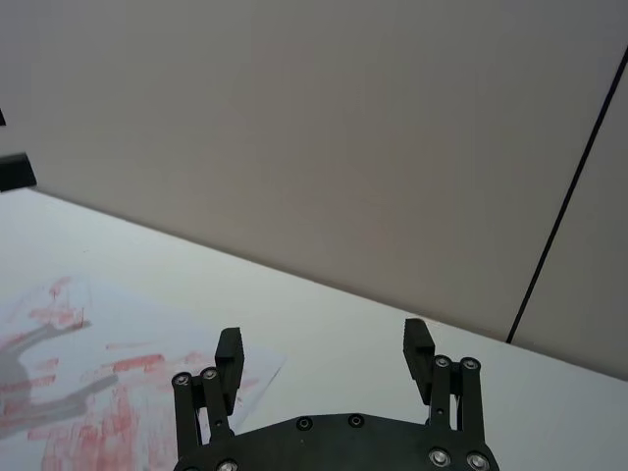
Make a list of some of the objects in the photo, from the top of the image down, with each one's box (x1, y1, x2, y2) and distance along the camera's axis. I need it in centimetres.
- white paper sheet: [0, 277, 284, 471], 32.2 cm
- black plastic part: [215, 328, 244, 415], 14.1 cm
- black plastic part: [175, 414, 499, 471], 8.8 cm

